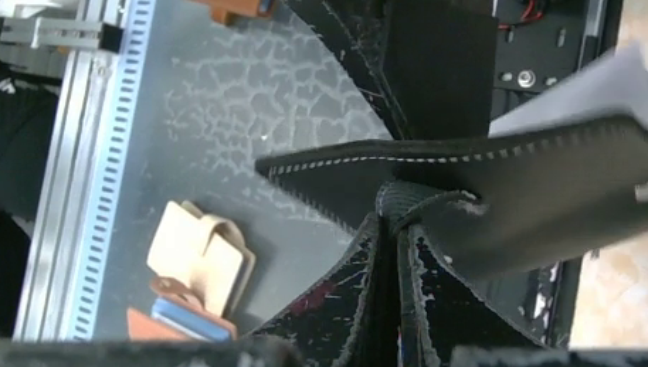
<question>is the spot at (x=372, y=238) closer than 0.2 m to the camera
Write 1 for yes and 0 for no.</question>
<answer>1</answer>
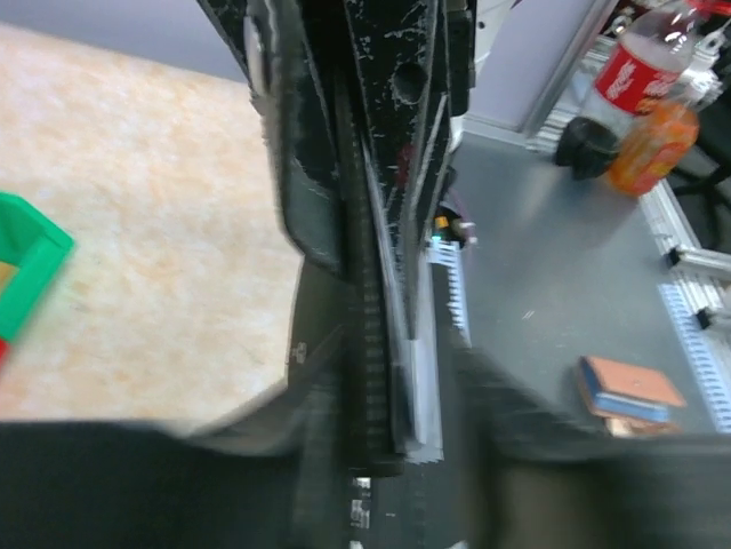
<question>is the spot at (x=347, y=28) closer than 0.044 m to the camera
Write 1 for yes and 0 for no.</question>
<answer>0</answer>
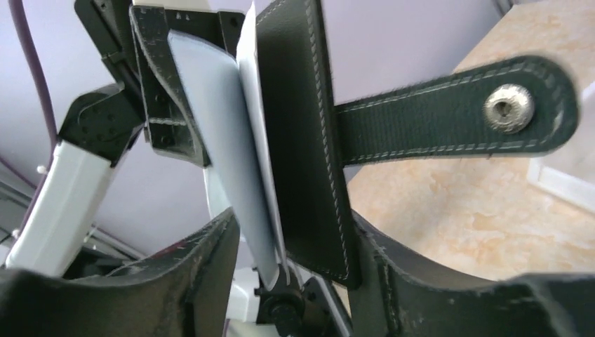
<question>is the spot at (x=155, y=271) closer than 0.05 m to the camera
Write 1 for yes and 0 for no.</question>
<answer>0</answer>
